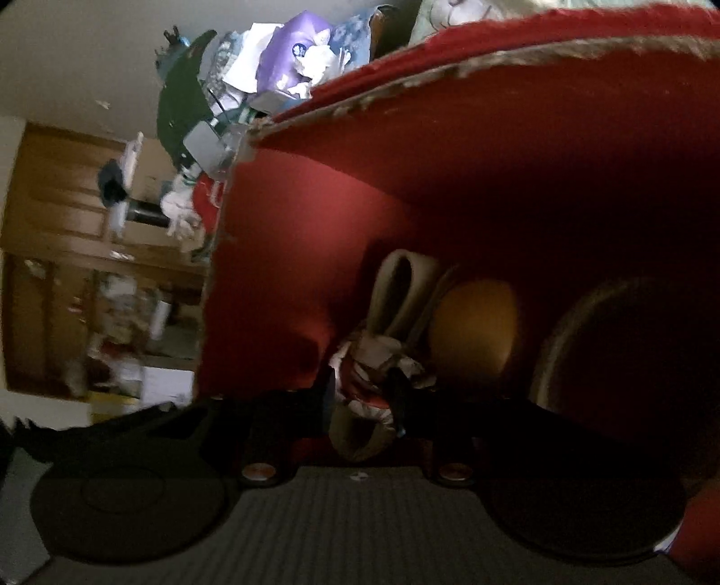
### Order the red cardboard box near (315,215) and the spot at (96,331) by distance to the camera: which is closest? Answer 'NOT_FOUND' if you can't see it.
red cardboard box near (315,215)

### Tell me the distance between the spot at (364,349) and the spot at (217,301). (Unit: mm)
69

